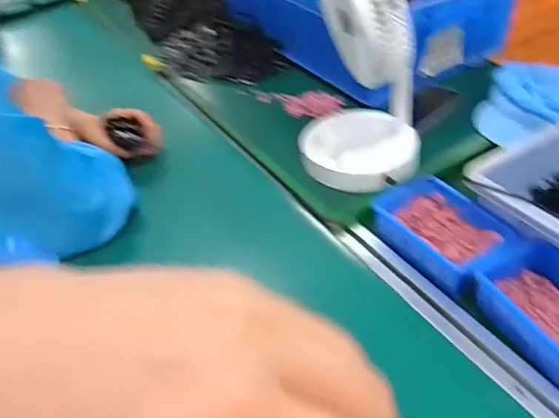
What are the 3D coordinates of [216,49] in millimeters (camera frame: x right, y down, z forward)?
(-114, -297, 966)

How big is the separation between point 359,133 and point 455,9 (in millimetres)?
266

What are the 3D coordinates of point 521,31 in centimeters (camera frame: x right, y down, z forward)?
(61.5, -45.2, 124.5)

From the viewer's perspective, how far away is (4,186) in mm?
588

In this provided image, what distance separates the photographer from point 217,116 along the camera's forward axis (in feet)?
2.90

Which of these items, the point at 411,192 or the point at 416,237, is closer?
the point at 416,237

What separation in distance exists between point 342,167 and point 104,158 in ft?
0.98

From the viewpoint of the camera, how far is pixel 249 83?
37.43 inches

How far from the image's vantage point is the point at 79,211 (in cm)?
63.6

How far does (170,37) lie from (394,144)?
600 mm

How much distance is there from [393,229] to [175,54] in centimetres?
64.7

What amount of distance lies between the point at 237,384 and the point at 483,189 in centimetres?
51.0

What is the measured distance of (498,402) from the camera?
44.9cm

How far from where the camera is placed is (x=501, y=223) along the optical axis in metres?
0.56

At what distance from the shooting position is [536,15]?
1213 mm

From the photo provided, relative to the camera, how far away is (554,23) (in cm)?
121.4

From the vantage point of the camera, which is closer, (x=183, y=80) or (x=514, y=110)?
(x=514, y=110)

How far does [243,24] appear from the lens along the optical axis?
1047 millimetres

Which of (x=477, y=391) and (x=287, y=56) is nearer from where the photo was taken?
(x=477, y=391)

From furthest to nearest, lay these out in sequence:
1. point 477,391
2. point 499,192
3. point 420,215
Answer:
1. point 420,215
2. point 499,192
3. point 477,391

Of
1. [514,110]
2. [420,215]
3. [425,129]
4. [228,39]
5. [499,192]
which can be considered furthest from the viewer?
[228,39]

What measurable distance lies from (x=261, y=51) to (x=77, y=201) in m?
0.49

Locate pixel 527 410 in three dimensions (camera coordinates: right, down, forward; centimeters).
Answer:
(21.7, 17.7, 43.0)
